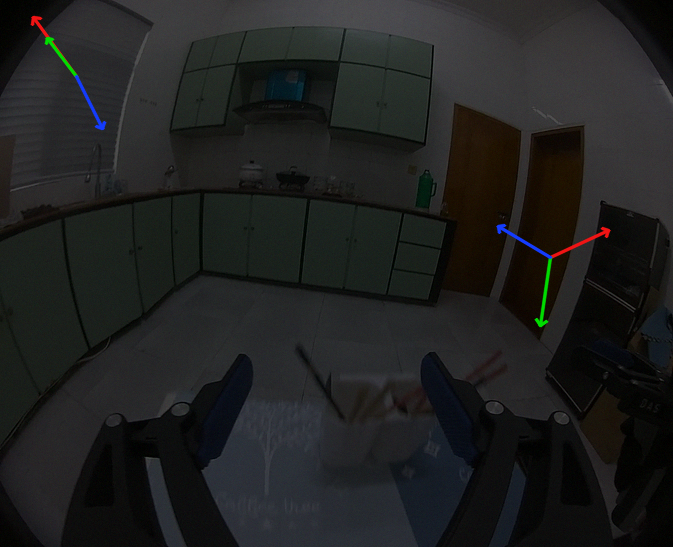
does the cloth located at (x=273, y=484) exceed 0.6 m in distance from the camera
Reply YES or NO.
NO

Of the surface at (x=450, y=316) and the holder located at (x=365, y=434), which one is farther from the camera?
I think the surface at (x=450, y=316).

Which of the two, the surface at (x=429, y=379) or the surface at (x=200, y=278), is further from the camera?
the surface at (x=200, y=278)

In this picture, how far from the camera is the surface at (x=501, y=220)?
Depth: 2.40 m.

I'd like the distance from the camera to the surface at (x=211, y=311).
Approximately 1.60 m.

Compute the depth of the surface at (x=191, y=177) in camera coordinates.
It's about 2.34 m away.

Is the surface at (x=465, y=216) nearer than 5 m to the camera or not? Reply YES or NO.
YES

